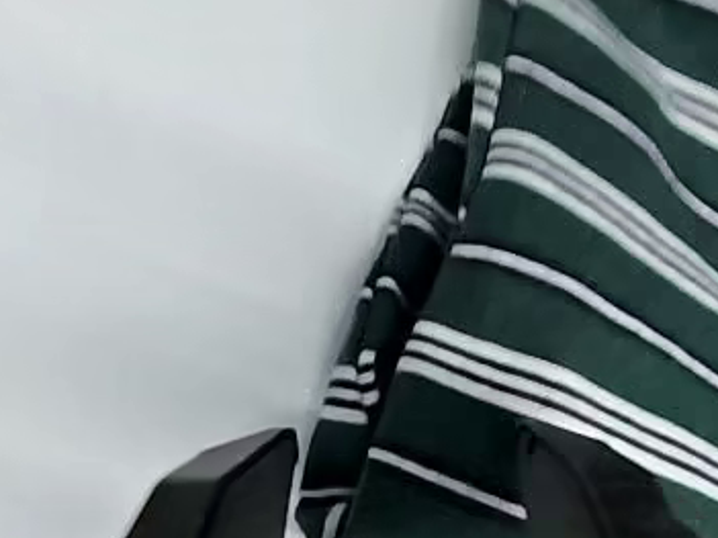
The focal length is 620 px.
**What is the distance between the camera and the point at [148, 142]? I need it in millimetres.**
124 millimetres.

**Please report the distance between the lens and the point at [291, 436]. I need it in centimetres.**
9.7 centimetres.

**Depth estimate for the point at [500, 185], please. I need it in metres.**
0.115 metres.

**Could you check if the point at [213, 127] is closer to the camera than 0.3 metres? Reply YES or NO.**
YES.

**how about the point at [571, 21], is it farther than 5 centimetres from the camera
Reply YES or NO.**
YES.

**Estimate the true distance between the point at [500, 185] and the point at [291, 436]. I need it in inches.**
2.3 inches.

